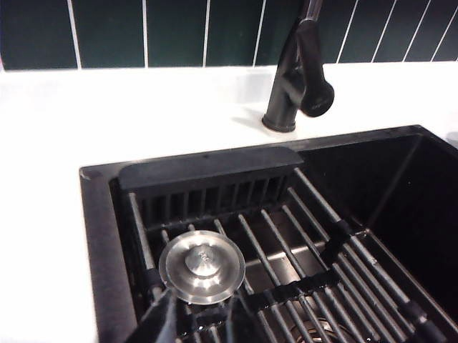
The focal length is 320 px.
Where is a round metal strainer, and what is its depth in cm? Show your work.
Pixel: (201, 262)
Endpoints: (172, 240), (232, 293)
Size in pixels = √((232 - 172)² + (293 - 240)²) = 80 px
True size ≈ 8.4 cm
Depth = focal length · true size / size in pixels = 320 · 8.4 / 80 = 33.6 cm
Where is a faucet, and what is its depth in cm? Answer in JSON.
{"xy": [301, 87], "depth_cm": 36.9}
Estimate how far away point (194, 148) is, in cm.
38.9
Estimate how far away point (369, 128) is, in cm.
50.0
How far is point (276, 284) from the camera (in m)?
0.334
